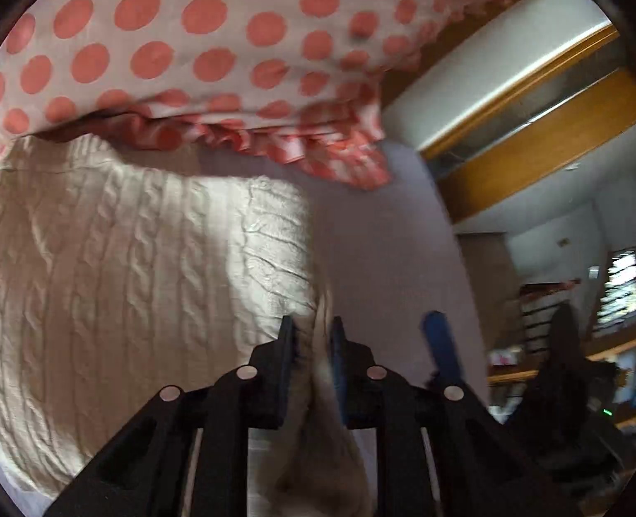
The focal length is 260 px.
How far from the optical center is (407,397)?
0.06 m

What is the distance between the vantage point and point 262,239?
0.16m

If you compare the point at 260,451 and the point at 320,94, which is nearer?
the point at 260,451

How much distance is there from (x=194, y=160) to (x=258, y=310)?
13.1cm

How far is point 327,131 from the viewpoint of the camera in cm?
27.1

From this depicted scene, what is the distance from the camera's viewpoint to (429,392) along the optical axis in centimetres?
6.8

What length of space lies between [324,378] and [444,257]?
0.31 metres

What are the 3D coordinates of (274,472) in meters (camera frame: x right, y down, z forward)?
(-0.019, 0.099, 0.086)

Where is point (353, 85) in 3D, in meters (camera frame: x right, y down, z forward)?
(0.039, -0.183, 0.224)

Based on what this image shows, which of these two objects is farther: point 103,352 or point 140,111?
point 140,111

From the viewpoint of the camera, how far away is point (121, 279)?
12.3 cm

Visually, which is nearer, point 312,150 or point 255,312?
point 255,312

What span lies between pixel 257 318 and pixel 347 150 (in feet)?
0.77

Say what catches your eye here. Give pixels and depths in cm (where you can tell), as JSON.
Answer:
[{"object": "lilac bedsheet", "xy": [379, 249], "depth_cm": 26.7}, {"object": "cream cable-knit sweater", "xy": [107, 282]}]

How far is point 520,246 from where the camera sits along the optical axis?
2281 millimetres

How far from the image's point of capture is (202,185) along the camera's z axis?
16.9 centimetres

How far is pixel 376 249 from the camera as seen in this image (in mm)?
264

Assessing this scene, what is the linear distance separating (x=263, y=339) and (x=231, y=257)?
56 millimetres
